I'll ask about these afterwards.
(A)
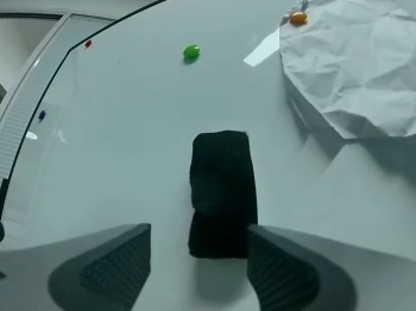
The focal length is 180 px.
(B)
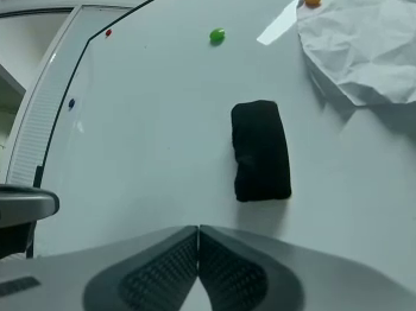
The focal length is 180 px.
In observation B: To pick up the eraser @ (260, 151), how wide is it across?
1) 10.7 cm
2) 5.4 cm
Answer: 2)
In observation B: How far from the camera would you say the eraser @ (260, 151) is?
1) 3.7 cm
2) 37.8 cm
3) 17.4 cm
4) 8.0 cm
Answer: 3)
